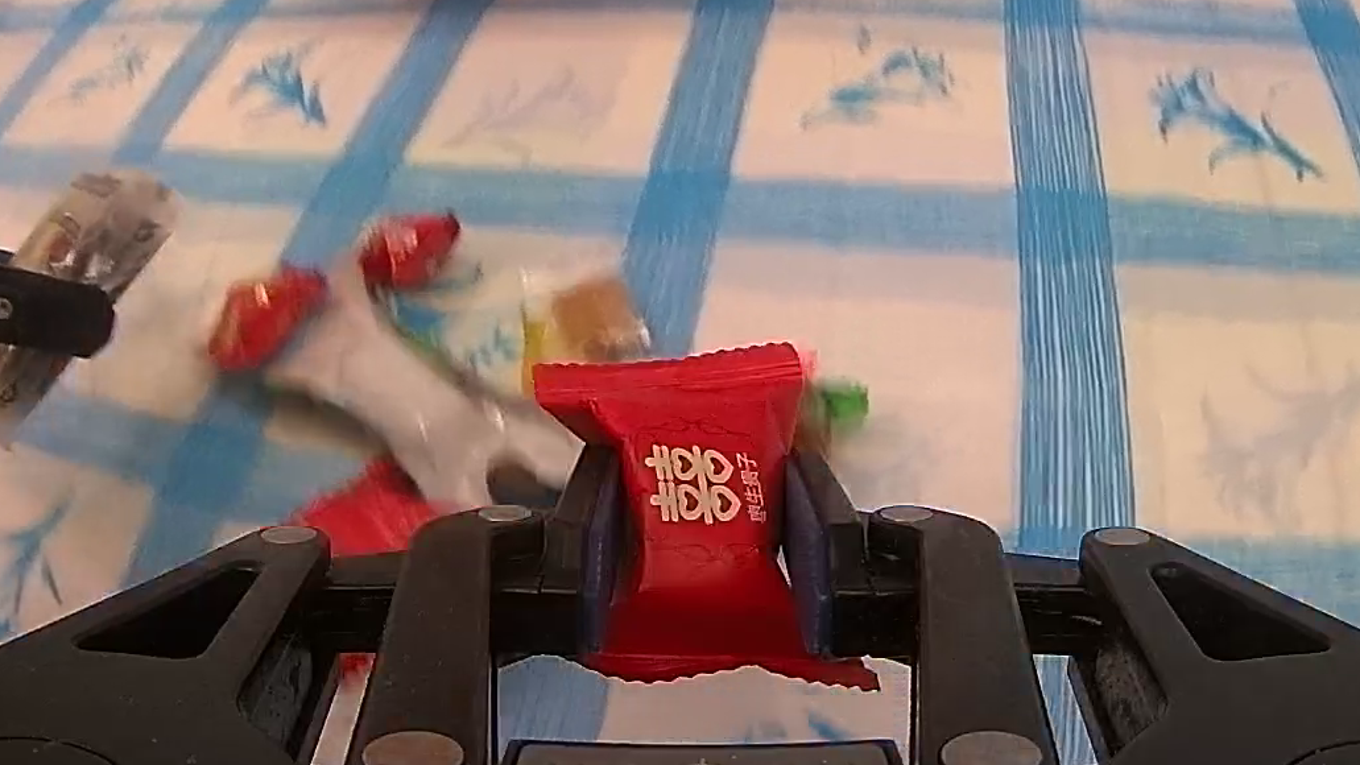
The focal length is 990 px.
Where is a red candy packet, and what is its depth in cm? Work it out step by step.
Position in the image: (699, 428)
Edge pixels: (674, 360), (730, 668)
Apparent span = sqrt((730 - 674)**2 + (668 - 360)**2) = 313 px
Actual span ~ 4.3 cm
Distance from the camera = focal length * actual span / apparent span = 990 * 4.3 / 313 = 13.6 cm
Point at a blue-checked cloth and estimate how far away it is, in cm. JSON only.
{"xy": [1190, 195], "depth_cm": 27.8}
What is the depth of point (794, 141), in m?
0.31
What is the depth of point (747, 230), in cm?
29.2
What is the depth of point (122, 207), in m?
0.23
